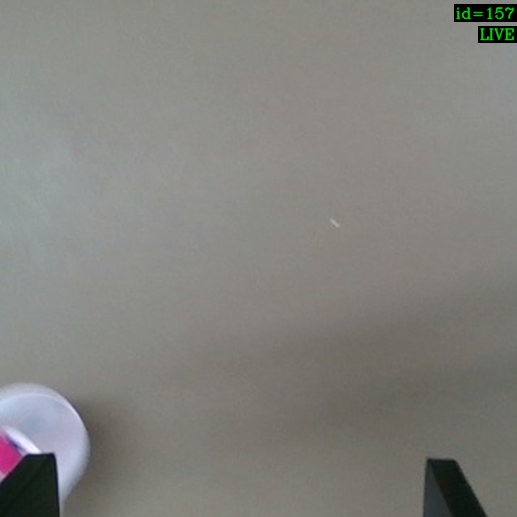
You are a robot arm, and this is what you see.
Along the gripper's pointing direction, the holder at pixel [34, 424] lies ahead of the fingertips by 26.4 cm.
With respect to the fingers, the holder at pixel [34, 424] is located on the left.
